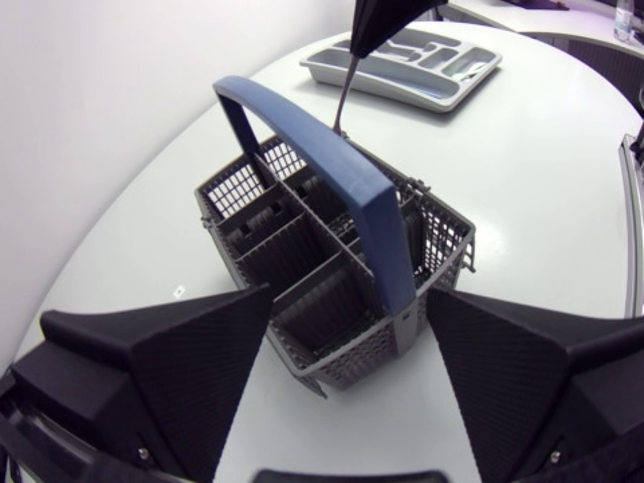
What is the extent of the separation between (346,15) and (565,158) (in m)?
1.029

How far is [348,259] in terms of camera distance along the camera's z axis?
0.209m

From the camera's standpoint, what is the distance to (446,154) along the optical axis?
389 millimetres

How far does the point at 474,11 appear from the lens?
78.2cm

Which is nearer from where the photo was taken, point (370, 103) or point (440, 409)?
point (440, 409)

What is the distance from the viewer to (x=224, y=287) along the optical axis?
0.360 meters

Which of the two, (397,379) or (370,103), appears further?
(370,103)

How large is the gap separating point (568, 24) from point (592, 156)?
913 mm

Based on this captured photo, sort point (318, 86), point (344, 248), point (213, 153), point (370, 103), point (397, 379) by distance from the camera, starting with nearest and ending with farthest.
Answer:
point (344, 248) < point (397, 379) < point (370, 103) < point (213, 153) < point (318, 86)

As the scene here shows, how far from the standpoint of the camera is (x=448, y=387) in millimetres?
233

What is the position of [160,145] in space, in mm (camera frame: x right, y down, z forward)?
(-396, -221, 635)

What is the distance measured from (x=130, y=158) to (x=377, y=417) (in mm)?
689

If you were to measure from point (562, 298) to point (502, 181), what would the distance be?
17.3cm

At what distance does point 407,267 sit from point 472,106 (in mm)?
441

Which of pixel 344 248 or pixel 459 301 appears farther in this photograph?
pixel 344 248

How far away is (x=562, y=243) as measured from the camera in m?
0.268

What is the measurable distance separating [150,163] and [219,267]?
0.407 metres

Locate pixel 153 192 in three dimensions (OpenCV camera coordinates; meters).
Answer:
(-0.335, -0.090, 0.531)

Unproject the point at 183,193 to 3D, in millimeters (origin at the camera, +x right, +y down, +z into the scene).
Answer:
(-248, -80, 497)

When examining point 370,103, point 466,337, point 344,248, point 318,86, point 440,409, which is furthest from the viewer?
point 318,86

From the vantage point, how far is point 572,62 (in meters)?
0.473

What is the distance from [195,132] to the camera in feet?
2.066

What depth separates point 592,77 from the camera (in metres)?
0.425
